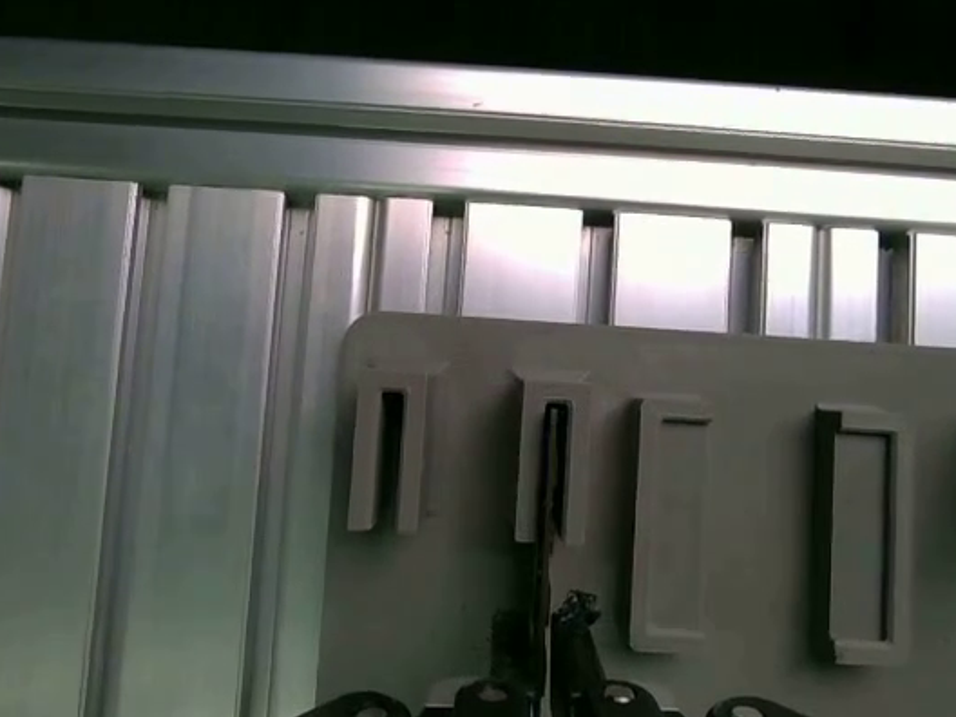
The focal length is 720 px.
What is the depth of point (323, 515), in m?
0.183
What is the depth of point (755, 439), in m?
0.180
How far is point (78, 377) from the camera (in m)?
0.185
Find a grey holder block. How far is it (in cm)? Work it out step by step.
Position in the image: (864, 487)
Edge pixels: (864, 408), (864, 665)
Apparent size = 665 - 408 = 257 px
Real size ~ 6.0 cm
Depth = focal length * real size / apparent size = 720 * 6.0 / 257 = 16.8 cm
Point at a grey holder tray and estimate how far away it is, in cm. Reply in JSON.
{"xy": [815, 527], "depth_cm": 17.7}
